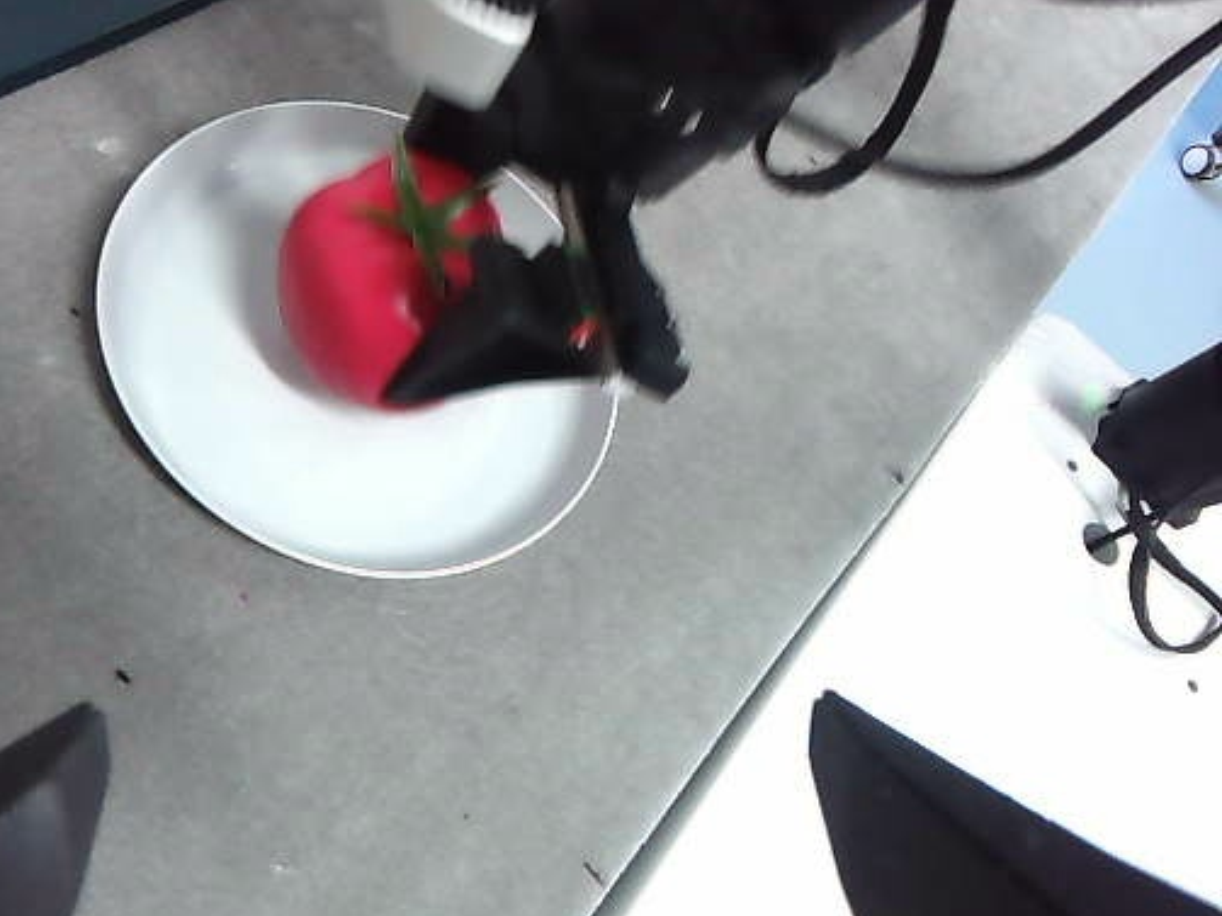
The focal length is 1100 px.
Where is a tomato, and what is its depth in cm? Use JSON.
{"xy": [372, 266], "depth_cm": 33.3}
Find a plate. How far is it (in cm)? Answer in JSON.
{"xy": [448, 487], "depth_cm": 38.4}
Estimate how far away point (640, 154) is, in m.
0.293
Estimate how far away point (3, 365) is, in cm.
34.9
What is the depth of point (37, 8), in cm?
39.9
